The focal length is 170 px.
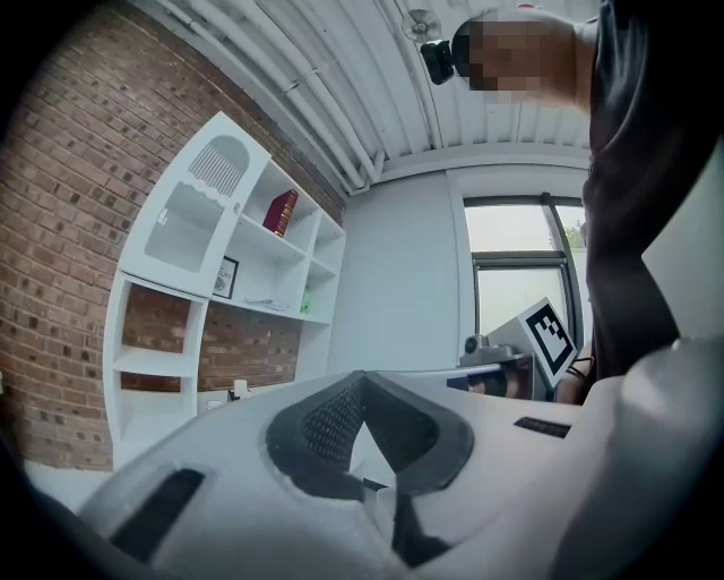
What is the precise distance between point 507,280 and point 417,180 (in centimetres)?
123.0

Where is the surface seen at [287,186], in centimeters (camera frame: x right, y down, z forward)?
(-39.3, -52.1, 78.1)

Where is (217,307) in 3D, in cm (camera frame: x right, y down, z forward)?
(-72.0, 10.7, 69.7)

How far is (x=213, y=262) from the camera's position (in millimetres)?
448

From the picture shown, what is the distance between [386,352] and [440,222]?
1099 mm

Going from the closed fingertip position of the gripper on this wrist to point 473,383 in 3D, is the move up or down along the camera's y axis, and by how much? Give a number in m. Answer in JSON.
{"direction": "down", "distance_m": 0.025}

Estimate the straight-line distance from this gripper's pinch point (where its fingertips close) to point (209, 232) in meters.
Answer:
0.653

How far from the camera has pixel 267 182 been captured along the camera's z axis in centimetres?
74.7

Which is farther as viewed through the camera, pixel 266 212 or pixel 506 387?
pixel 266 212

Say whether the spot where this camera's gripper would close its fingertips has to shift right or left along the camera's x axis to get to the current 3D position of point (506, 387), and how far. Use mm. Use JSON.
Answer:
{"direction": "right", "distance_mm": 110}

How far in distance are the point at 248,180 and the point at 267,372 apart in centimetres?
104.0

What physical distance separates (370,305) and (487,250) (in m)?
1.157

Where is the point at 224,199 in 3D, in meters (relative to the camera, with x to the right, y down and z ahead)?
(-0.481, -0.299, 0.462)

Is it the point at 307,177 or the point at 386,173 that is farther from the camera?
the point at 386,173

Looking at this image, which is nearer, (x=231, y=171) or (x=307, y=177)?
(x=231, y=171)

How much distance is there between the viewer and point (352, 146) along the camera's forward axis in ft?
3.536

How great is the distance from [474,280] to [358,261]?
3.314 feet

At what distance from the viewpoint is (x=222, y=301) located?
1.700ft

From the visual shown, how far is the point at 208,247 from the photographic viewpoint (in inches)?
17.00

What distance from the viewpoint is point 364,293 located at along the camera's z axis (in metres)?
1.389

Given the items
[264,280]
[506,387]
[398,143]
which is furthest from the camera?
[398,143]

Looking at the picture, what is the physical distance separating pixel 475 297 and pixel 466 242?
0.444m

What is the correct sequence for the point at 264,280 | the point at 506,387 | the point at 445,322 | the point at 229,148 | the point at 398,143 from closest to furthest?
the point at 506,387
the point at 229,148
the point at 264,280
the point at 445,322
the point at 398,143

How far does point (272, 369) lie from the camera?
3.149ft

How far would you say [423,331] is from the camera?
111.5 cm

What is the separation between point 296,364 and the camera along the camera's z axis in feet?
3.546

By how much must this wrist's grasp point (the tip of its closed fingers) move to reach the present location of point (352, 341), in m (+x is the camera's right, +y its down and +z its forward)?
(-0.094, 0.387, 1.210)
